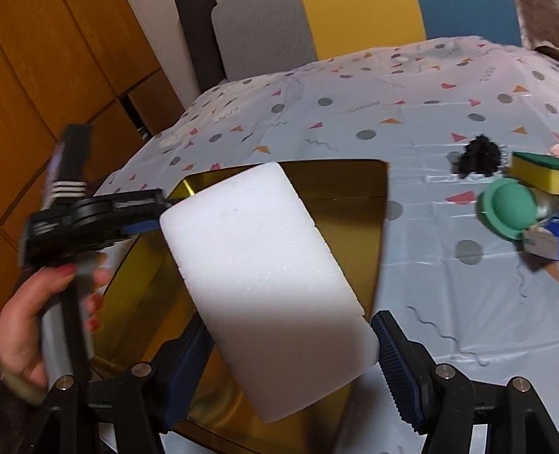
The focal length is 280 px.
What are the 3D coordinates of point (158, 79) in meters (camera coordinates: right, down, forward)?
(-0.658, -0.803, 1.279)

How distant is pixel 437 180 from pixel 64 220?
0.369m

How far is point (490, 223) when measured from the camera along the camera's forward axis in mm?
233

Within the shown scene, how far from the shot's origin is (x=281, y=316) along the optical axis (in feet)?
0.324

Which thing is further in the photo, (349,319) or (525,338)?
(525,338)

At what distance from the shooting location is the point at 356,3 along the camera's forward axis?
68.3 cm

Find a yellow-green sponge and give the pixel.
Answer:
(551, 175)

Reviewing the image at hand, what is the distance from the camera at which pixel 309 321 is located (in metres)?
0.098

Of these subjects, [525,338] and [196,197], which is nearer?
[196,197]

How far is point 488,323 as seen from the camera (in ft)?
0.565

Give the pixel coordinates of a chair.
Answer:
(362, 6)

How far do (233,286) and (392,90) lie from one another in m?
0.560

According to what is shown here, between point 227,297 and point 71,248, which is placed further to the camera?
point 71,248

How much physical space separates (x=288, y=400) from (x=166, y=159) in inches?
24.56

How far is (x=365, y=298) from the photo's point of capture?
226 millimetres

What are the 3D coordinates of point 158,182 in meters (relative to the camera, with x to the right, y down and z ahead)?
(-0.246, -0.093, 0.535)

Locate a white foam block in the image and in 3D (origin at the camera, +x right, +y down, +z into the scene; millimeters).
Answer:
(266, 285), at (-5, 21, 102)

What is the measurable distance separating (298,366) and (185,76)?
162.2 cm

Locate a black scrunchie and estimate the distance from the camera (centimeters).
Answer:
(480,153), 26.3 centimeters

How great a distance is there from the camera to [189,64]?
128.3 centimetres

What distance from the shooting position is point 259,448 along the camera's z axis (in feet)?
0.542
